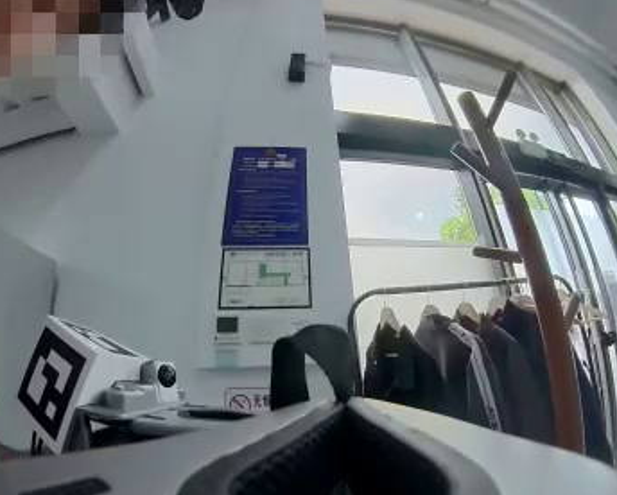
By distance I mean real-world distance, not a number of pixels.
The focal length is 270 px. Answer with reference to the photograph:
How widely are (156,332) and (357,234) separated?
0.997 meters

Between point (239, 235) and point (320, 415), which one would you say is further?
point (239, 235)

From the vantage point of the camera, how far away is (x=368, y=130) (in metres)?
1.549

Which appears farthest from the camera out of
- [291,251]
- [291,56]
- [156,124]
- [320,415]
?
[291,56]

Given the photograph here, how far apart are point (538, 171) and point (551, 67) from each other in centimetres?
252.1

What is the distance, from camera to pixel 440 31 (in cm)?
242.8

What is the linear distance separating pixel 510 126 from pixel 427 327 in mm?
2344

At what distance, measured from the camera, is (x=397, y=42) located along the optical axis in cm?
248.5

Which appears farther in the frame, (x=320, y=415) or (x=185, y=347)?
(x=185, y=347)

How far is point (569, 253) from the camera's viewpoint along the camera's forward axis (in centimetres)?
140.0

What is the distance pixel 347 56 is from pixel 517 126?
5.770ft

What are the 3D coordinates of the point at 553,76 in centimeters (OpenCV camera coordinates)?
(330.5, -252.5, 257.2)

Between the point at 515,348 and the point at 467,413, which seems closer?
the point at 467,413

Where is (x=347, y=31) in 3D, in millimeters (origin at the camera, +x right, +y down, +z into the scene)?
(337, -2290, 2459)

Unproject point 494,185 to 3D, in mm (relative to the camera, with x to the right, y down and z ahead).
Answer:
(258, -92, 326)

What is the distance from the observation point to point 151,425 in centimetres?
11.7

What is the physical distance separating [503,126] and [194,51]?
2.457 metres

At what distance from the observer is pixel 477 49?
8.371 ft

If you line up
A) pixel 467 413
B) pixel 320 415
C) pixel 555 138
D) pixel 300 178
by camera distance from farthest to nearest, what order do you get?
1. pixel 555 138
2. pixel 300 178
3. pixel 467 413
4. pixel 320 415

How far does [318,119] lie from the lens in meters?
1.204

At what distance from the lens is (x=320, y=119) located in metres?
1.204

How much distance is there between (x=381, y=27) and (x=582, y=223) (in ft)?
9.065

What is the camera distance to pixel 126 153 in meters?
1.100
